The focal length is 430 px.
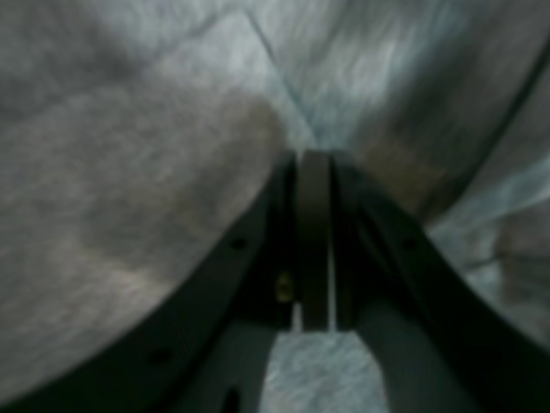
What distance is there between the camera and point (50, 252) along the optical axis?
0.474ft

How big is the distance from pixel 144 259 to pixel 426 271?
98 millimetres

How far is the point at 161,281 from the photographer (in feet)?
0.47

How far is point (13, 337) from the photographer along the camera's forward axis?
0.483 ft

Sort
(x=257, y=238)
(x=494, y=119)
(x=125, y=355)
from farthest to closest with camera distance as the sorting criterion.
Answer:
(x=494, y=119), (x=257, y=238), (x=125, y=355)

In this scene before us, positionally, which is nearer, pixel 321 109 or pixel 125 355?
pixel 125 355

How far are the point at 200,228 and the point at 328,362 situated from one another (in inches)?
2.44

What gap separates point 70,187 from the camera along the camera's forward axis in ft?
0.47

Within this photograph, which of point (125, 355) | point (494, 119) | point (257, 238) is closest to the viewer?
point (125, 355)

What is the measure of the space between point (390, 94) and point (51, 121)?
107 mm

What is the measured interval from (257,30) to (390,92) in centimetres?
4.7

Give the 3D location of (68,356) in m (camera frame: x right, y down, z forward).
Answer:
(-0.065, 0.048, 0.146)

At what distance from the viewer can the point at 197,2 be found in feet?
0.45

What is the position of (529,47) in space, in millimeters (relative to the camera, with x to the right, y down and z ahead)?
(85, -54, 133)

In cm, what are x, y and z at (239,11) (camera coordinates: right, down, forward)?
(-1.1, -6.1, 13.6)

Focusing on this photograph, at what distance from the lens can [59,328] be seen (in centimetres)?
14.6

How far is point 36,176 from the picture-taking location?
0.468 ft

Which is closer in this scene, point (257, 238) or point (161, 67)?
point (257, 238)

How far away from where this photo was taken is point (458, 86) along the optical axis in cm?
13.6

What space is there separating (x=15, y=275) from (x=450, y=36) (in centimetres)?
16.1

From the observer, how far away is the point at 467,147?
13.7 cm

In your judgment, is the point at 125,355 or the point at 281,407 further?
the point at 281,407
